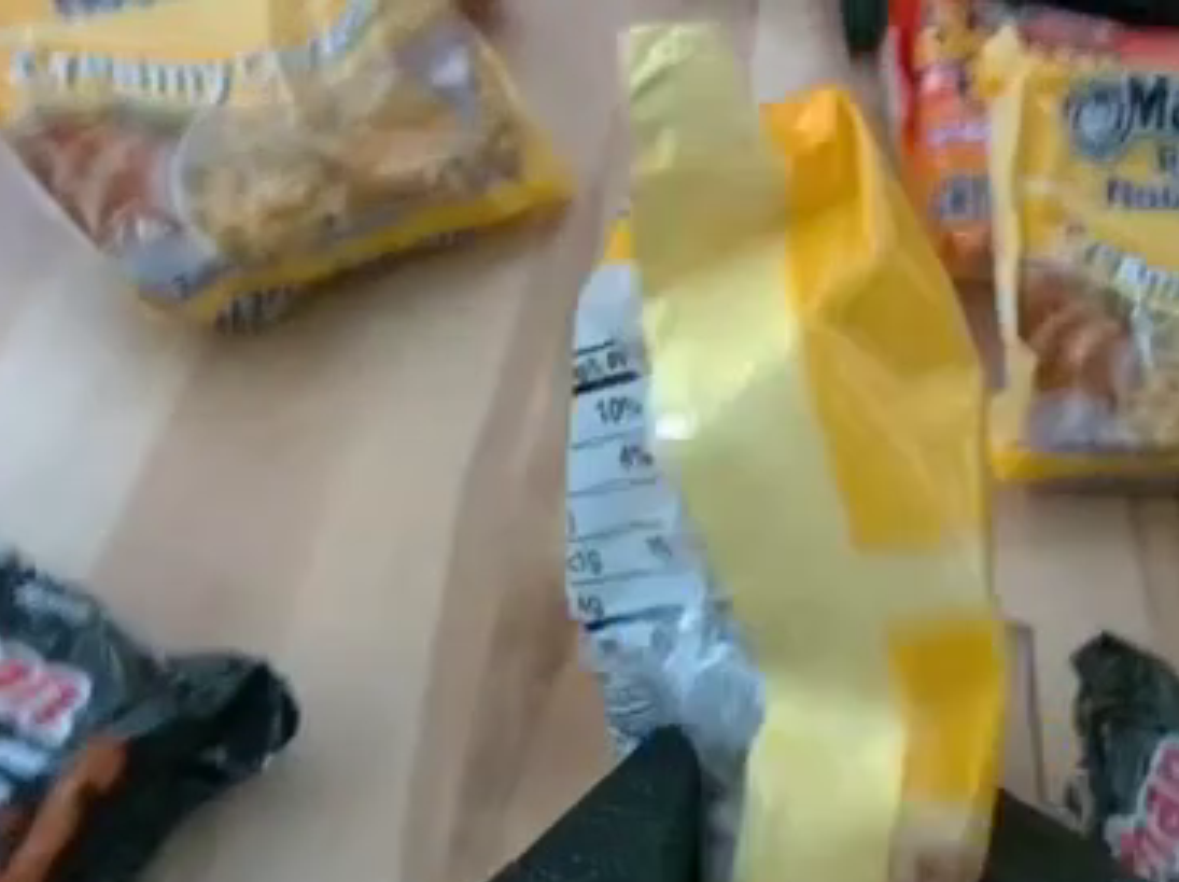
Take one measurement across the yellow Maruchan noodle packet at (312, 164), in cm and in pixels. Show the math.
Physical size ≈ 13.1 cm
Edges: (24, 164), (557, 164)
Size in the image = 557 - 24 = 533 px
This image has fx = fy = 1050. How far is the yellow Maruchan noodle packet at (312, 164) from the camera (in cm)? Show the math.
Depth = focal length × physical size / size in the image = 1050 × 13.1 / 533 = 25.8 cm
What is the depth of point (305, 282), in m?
0.262
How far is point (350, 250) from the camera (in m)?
0.262
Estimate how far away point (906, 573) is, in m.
0.072
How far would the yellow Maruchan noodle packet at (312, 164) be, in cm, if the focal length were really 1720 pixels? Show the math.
Depth = focal length × physical size / size in the image = 1720 × 13.1 / 533 = 42.3 cm
